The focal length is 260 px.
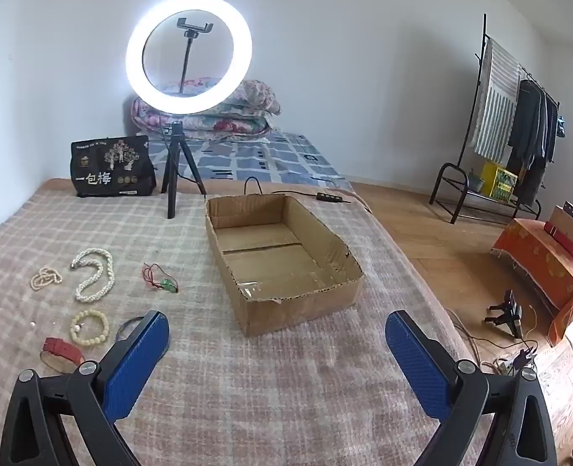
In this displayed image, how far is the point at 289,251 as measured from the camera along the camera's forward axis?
0.44m

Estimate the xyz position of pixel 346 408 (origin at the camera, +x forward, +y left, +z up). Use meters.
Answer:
(0.217, -0.064, -0.180)

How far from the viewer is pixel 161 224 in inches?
18.10

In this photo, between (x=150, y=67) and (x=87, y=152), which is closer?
(x=87, y=152)

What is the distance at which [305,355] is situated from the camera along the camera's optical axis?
0.27m

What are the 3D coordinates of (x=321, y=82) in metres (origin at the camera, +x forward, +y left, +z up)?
(1.505, -0.239, 1.000)

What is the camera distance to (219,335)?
27.9cm

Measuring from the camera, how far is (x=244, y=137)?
3.943 ft

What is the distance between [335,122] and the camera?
1663 mm

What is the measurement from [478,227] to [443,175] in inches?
20.01

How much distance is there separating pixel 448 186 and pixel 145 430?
242.5 centimetres

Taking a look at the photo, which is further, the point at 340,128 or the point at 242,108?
the point at 340,128

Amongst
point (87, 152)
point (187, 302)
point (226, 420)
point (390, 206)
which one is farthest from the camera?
point (390, 206)

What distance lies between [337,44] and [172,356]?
184.5 cm

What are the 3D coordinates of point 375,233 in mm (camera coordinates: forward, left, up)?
(541, -194, 0)

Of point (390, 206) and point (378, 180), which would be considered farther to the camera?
point (378, 180)

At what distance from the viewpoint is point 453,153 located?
182.8 cm

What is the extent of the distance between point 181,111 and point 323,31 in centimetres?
145.9

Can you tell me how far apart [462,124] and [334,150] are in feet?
3.99

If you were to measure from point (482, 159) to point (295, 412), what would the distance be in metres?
2.31

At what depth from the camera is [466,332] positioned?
28.67 inches

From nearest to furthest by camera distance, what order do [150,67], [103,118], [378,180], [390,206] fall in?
[103,118]
[150,67]
[390,206]
[378,180]

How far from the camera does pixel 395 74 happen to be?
1485 millimetres
